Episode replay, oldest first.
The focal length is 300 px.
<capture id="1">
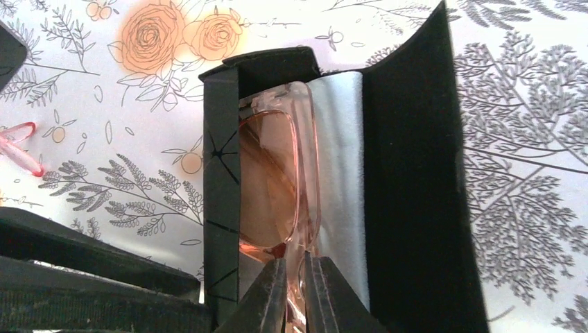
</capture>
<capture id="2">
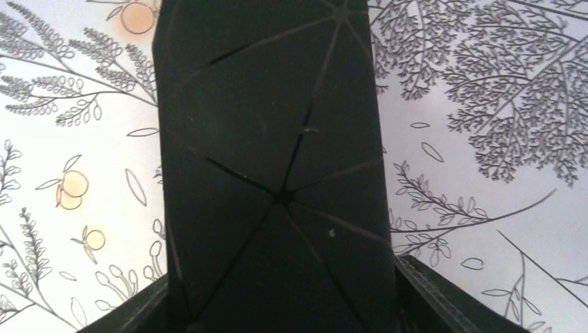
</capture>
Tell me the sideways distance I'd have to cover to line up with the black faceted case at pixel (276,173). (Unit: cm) 0.6 to the left
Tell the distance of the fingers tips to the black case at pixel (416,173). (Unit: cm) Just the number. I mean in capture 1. 6.1
